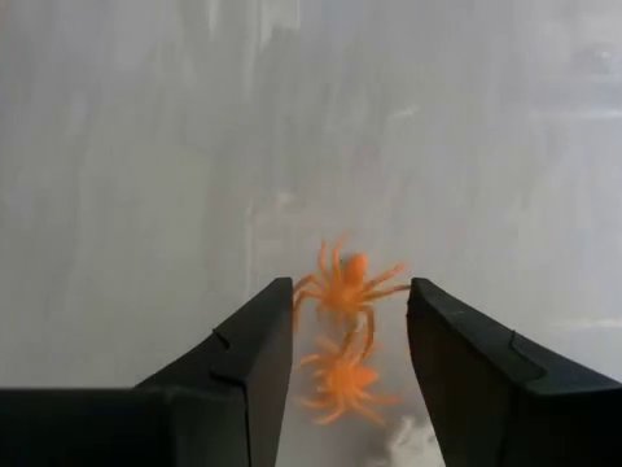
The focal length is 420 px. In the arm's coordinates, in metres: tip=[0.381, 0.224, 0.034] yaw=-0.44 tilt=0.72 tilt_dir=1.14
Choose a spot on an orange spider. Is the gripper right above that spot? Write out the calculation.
Orange spider: pixel (347, 275)
Spot straight below the gripper: (349, 326)
Offset right in the picture: about 0.000 m
Offset up in the picture: about 0.018 m
Picture right, in the arm's axes = (cos(yaw), sin(yaw)) = (cos(-0.44), sin(-0.44)) = (0.905, -0.426)
Picture up, in the arm's axes = (-sin(yaw), cos(yaw)) = (0.426, 0.905)
Move = offset right * picture right + offset up * picture up = 0.000 * (0.905, -0.426) + 0.018 * (0.426, 0.905) = (0.008, 0.016) m
New position = tip + move = (0.381, 0.224) + (0.008, 0.016) = (0.389, 0.240) m
Length of the move = sqrt(0.008^2 + 0.016^2) = 0.018 m
Lined up (within 0.02 m)? 0.018 < 0.02, so yes
